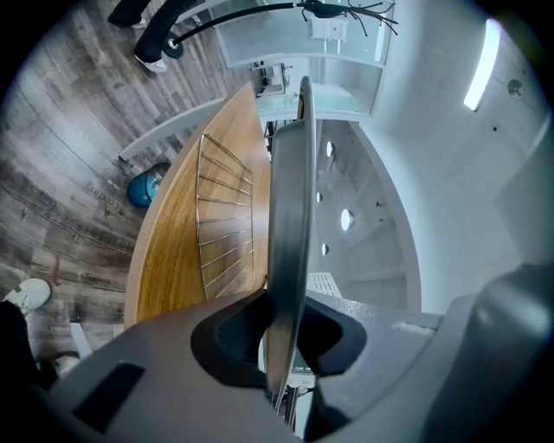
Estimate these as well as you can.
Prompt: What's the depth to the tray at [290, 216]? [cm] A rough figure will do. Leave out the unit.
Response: 7

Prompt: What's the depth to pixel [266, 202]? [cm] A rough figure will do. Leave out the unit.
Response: 54

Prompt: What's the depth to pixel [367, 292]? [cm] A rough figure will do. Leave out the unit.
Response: 335

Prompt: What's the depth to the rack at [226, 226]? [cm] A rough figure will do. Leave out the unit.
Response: 23

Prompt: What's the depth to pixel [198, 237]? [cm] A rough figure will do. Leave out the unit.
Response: 16

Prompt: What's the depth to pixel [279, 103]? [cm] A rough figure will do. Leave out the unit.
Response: 206

